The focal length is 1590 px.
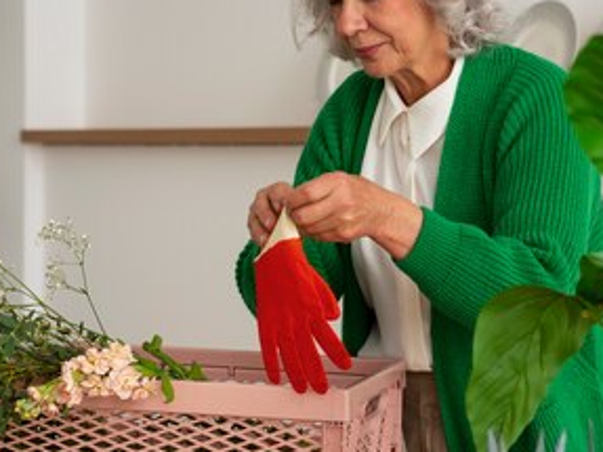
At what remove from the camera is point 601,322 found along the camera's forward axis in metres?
1.25

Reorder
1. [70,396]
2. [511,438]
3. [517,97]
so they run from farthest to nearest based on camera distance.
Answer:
[517,97] → [70,396] → [511,438]

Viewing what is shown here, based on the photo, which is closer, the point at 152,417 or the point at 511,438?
the point at 511,438

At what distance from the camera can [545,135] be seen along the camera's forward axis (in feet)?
6.54

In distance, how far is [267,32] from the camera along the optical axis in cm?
445

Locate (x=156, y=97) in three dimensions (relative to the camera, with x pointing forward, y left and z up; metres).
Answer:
(4.82, 0.44, 0.39)

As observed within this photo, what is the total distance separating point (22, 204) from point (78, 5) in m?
0.66

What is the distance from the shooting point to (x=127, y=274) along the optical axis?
4850mm

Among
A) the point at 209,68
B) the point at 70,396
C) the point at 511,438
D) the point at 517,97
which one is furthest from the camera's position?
the point at 209,68

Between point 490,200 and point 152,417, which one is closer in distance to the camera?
point 152,417

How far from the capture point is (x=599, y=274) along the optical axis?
122cm

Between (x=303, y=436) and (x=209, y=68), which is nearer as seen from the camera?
(x=303, y=436)

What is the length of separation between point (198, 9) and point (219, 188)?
1.81 ft

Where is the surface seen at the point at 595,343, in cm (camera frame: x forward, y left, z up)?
(199, -37, -15)

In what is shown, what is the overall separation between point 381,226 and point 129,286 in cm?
307

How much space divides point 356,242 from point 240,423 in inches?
21.4

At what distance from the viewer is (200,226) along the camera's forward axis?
181 inches

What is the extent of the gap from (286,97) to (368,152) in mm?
2190

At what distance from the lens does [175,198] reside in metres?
4.66

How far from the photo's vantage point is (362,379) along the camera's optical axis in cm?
188

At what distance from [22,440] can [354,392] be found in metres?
0.37

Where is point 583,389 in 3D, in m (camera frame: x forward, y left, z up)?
(1.94, -0.35, -0.20)

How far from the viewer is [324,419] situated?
1596 millimetres
